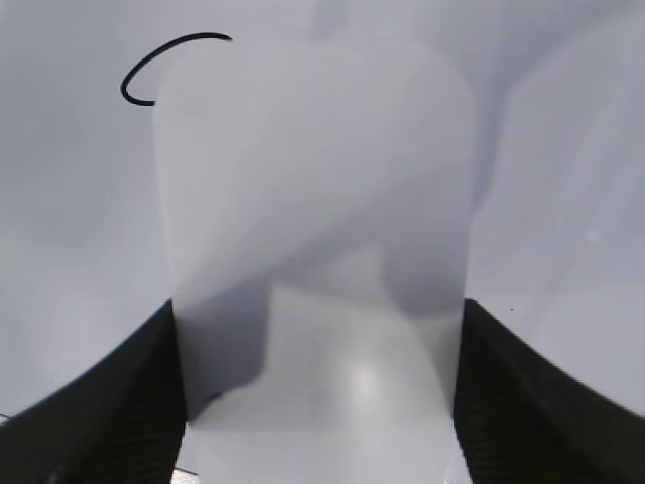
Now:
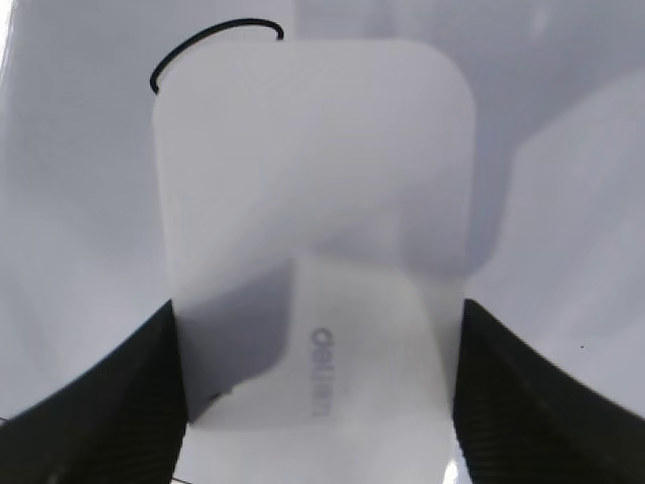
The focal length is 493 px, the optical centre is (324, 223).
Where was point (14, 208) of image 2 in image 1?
out of view
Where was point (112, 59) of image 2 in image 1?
[85, 73]
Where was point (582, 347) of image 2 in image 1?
[517, 315]
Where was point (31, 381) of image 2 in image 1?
[14, 378]
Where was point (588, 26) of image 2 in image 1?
[493, 32]
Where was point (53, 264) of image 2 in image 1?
[34, 263]
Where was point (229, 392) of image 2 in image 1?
moved
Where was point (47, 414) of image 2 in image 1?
on the gripper
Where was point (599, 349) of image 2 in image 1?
[533, 316]
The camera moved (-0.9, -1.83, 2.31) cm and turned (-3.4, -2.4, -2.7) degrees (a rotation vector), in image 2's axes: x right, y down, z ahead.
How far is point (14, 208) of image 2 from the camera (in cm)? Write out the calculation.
Match in image 1: out of view, so can't triangulate
Estimated depth ≈ 19.5 cm
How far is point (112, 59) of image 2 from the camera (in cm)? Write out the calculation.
Match in image 1: (85, 73)
Lens distortion: small
With the camera's turn undone = (85, 73) rotated by (3.4, 2.4, 2.7) degrees = (113, 33)
Parallax in y = 33 - 59 = -26 px
Pixels from centre = 33 - 223 = -190 px
Depth = (focal length · move down - pixels from centre · move ahead) / parallax = (493 · (-1.83) - (-190) · 2.31) / (-26) = (-902.19 - (-438.9)) / (-26) = -463.29 / (-26) = 17.8 cm
